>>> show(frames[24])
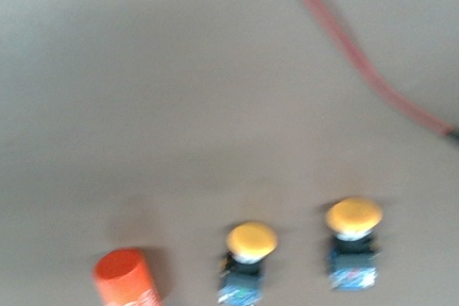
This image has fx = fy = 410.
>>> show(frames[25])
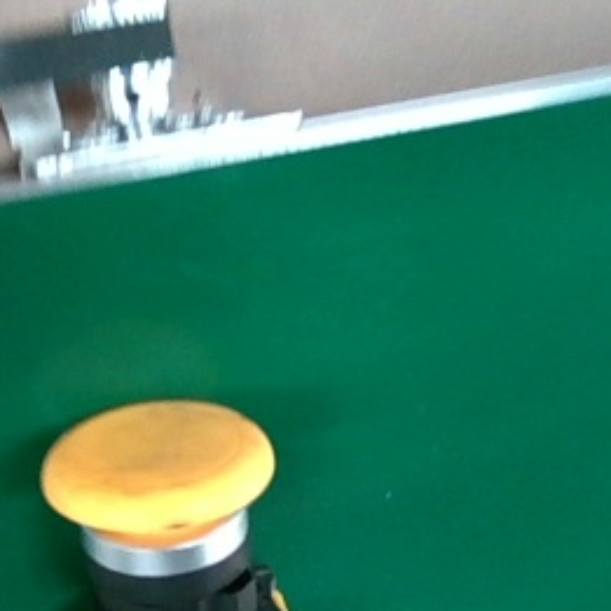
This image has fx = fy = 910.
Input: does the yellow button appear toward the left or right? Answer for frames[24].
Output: right
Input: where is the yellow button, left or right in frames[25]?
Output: left
